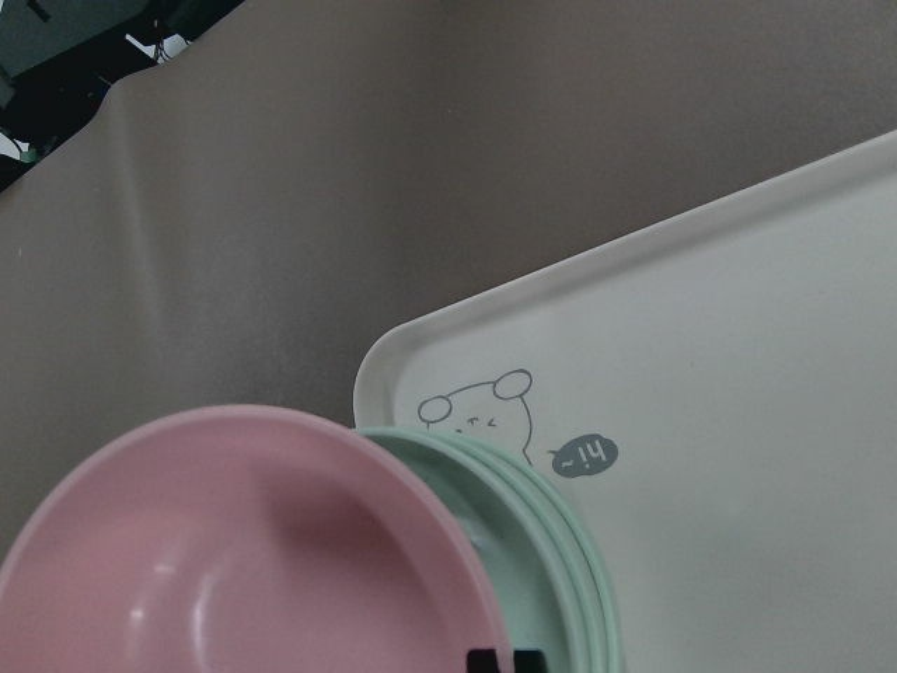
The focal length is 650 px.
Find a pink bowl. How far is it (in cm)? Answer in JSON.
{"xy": [231, 539], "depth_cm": 19.6}
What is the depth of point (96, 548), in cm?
18.3
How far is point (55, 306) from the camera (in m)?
0.496
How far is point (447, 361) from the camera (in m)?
0.308
